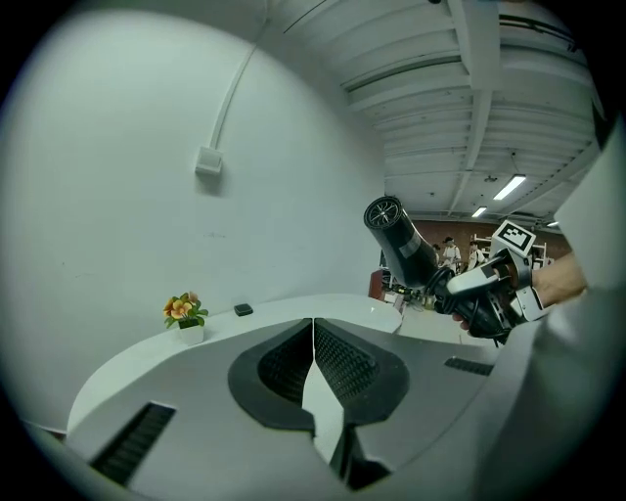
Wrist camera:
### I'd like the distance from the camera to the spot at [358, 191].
48.6 in or so.

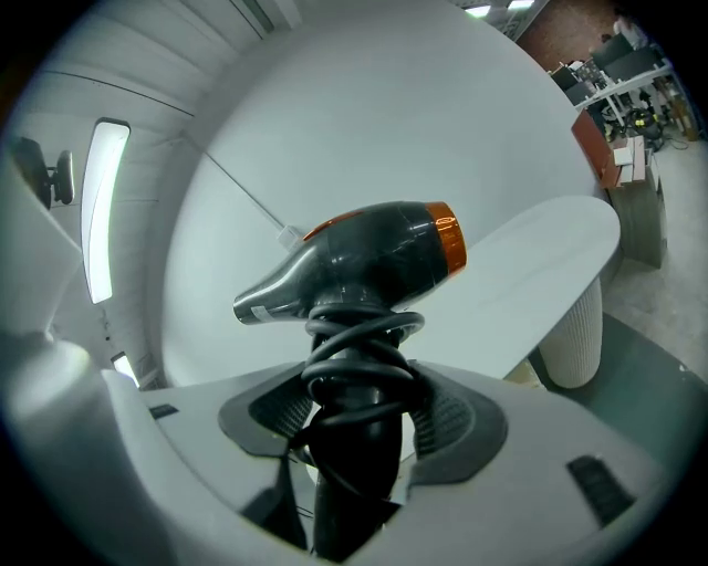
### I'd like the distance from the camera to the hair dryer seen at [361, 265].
4.1 in or so.

